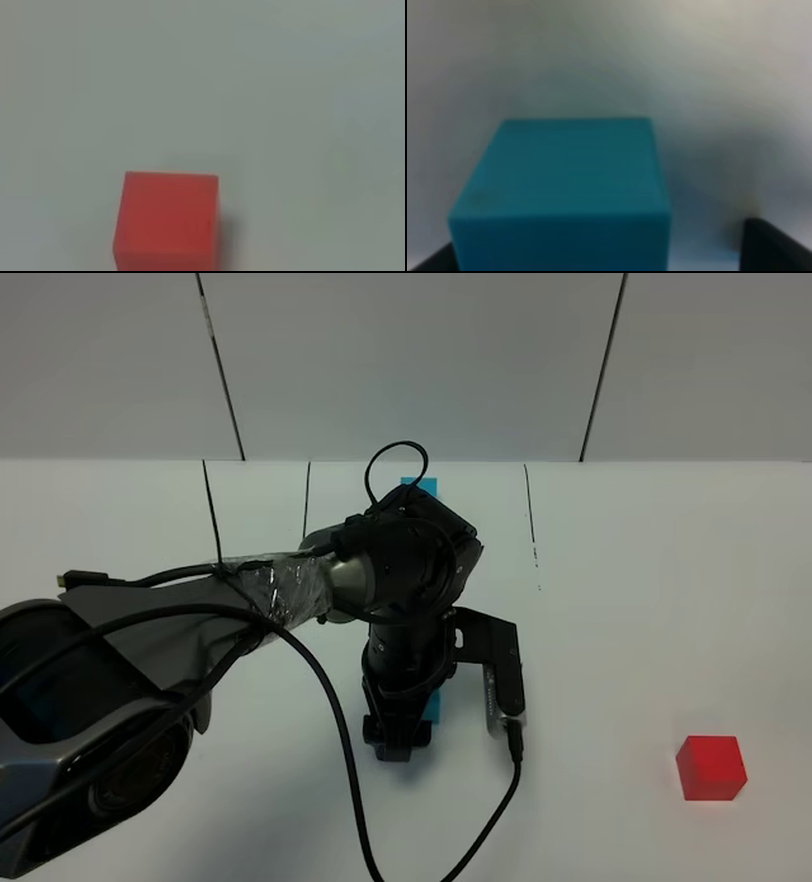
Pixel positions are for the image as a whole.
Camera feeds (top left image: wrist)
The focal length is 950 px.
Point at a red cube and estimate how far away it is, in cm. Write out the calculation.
Pixel: (166, 235)
Endpoints: (115, 234), (220, 239)
Apparent span = √((220 − 115)² + (239 − 234)²) = 105 px
Real span ≈ 4.3 cm
Depth = focal length × real span ÷ apparent span = 950 × 4.3 ÷ 105 = 38.9 cm
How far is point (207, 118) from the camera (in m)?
0.48
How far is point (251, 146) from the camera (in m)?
0.47
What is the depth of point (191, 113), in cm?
47.9
